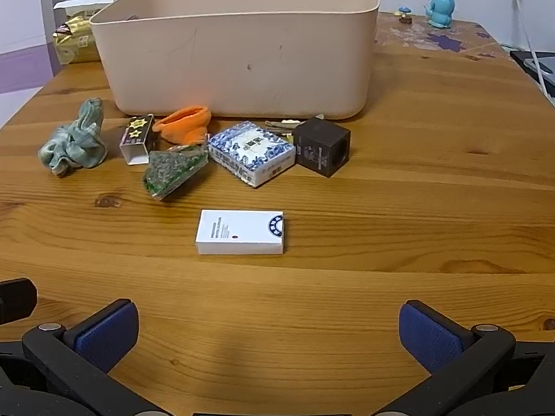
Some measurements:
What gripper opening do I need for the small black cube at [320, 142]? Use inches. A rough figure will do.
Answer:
roughly 2 in
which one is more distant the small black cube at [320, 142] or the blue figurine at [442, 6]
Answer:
the blue figurine
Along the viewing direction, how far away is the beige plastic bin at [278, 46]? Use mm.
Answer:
roughly 333 mm
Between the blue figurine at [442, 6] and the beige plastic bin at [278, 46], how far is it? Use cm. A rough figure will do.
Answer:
roughly 45 cm
